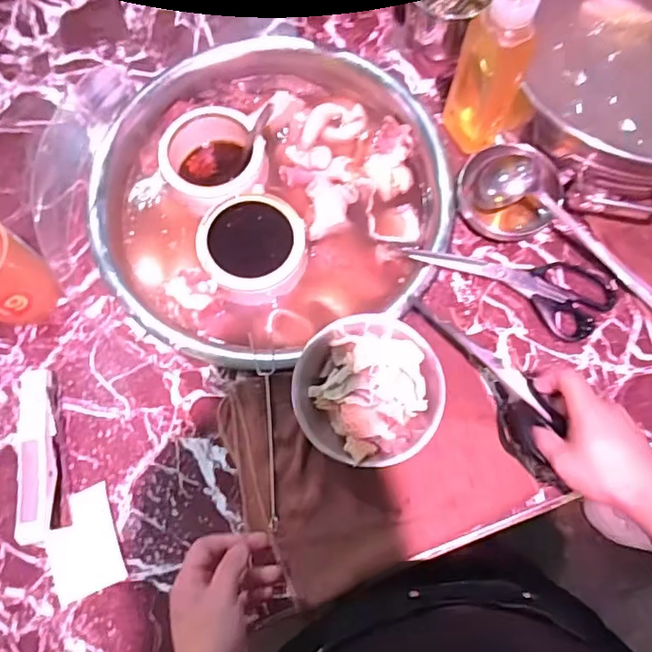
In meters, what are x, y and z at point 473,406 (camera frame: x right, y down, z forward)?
(0.159, 0.087, 0.610)

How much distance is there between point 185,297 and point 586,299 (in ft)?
1.524

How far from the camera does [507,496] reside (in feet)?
1.933

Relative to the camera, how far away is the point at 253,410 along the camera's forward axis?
61.3cm

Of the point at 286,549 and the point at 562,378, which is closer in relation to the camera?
the point at 562,378

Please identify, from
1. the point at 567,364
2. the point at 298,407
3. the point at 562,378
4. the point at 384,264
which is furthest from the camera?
the point at 384,264

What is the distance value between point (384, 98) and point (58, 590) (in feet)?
2.258

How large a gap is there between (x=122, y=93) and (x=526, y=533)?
4.197 feet

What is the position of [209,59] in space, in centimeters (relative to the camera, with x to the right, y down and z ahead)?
(-15.2, -34.6, 73.5)

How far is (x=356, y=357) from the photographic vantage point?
0.574m

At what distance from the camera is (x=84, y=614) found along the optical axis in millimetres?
567

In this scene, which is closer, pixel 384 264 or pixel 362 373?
pixel 362 373

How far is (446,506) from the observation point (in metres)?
0.589

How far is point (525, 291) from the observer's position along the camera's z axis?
65.0cm

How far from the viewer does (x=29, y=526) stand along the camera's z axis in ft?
1.754

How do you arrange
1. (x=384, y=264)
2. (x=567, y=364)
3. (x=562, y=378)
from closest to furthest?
1. (x=562, y=378)
2. (x=567, y=364)
3. (x=384, y=264)

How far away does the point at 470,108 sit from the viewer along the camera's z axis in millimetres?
674

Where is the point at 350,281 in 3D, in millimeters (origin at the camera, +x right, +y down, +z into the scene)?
(31, -55, 698)

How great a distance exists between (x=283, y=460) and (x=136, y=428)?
166mm

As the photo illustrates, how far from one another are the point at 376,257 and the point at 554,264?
209 mm

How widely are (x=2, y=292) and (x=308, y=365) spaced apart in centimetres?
31.6

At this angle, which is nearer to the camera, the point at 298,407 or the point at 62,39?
the point at 298,407

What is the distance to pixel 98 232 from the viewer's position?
676 millimetres
